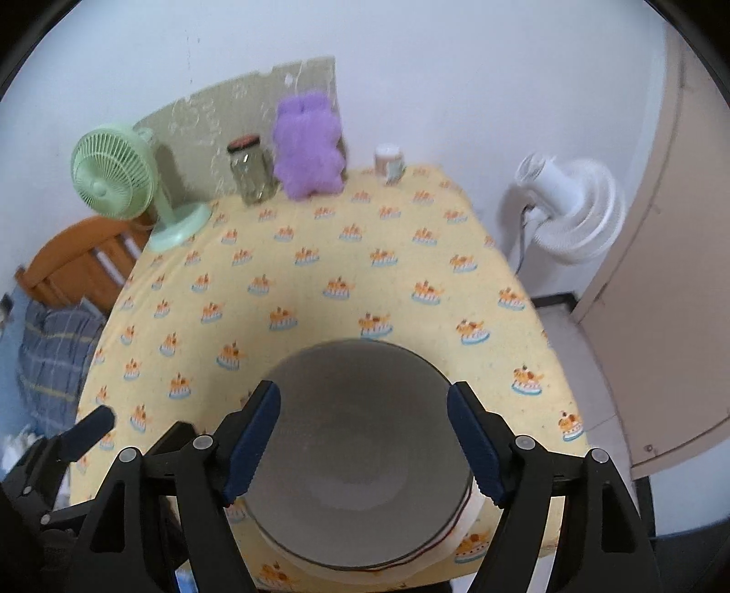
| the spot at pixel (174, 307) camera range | 37.7 centimeters |
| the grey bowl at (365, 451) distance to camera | 13.1 centimeters |
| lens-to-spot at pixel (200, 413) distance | 27.2 centimeters |
